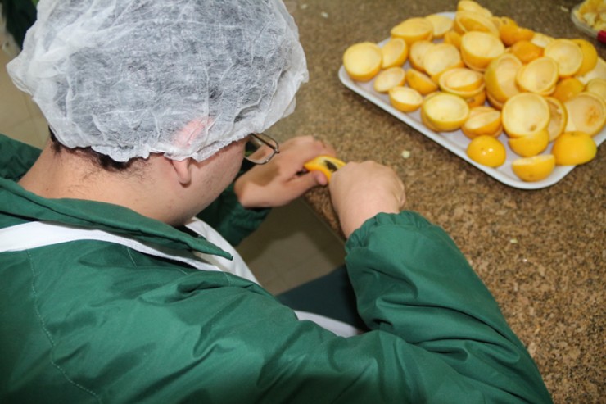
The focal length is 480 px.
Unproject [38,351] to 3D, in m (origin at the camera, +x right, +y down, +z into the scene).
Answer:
(-0.24, 0.14, 0.45)

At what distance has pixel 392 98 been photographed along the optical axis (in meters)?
0.91

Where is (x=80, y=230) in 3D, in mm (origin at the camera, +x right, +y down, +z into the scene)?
(-235, 30, 512)

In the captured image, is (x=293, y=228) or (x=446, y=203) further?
(x=293, y=228)

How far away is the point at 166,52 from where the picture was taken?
0.48 metres

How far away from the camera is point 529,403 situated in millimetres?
524

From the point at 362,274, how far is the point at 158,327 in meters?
0.29

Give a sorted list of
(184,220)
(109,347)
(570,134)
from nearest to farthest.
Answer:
(109,347), (184,220), (570,134)

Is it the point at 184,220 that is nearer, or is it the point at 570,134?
the point at 184,220

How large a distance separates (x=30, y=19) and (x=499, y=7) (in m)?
1.11

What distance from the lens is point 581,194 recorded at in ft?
2.63

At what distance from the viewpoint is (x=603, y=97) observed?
841 millimetres

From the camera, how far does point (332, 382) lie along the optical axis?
1.54 ft

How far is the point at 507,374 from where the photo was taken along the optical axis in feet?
1.76

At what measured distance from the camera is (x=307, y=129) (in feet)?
3.15

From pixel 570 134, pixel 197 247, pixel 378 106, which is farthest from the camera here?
pixel 378 106

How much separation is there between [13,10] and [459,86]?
109cm

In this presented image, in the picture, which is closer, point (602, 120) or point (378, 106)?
point (602, 120)

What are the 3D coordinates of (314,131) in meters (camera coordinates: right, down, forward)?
(0.02, -0.14, 0.95)

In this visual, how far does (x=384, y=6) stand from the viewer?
3.83ft

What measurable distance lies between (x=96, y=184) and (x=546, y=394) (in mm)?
560

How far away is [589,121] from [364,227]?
0.48m

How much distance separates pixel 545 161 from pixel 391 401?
502 mm
